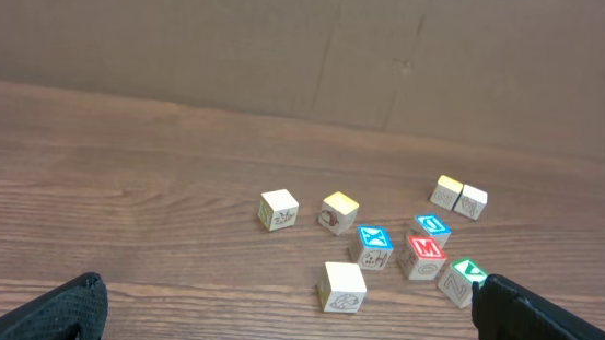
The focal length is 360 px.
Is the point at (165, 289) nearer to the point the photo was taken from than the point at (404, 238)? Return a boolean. True
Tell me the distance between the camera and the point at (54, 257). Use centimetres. 28.3 centimetres
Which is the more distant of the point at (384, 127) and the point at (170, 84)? The point at (384, 127)
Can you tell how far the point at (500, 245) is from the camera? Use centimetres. 44.0 centimetres
